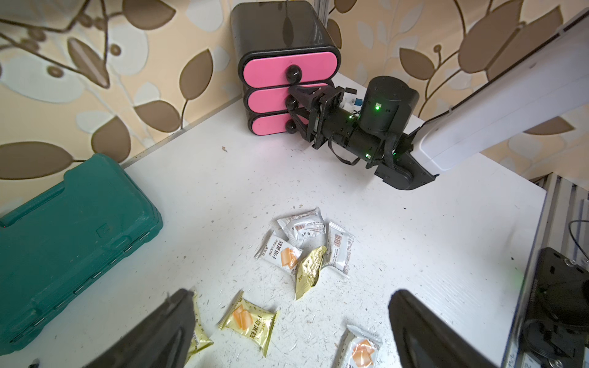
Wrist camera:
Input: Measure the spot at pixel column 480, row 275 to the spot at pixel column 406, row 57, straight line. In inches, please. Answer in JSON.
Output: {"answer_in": 20.6}
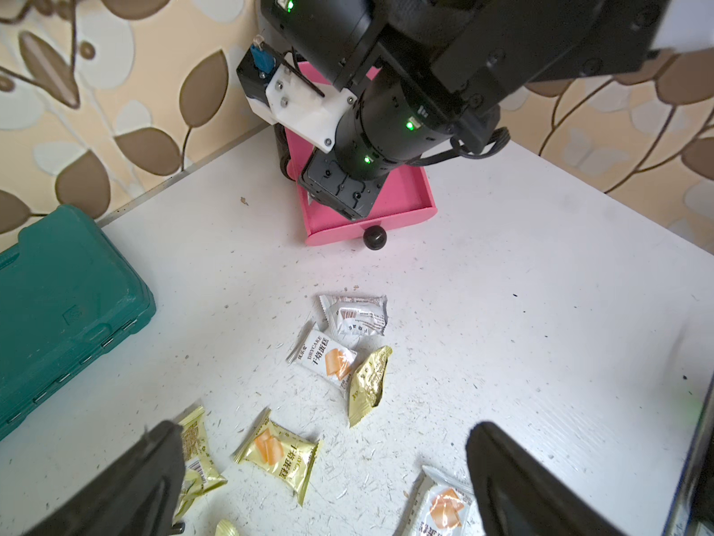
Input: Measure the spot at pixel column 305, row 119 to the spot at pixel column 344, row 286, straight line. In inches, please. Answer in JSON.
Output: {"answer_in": 8.4}
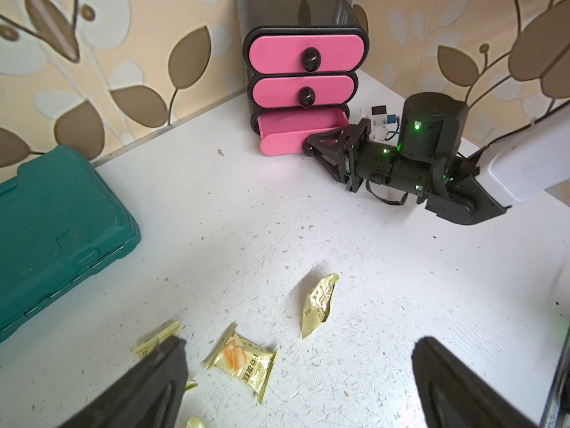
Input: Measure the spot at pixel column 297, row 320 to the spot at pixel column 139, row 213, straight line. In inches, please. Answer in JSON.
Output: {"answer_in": 11.5}
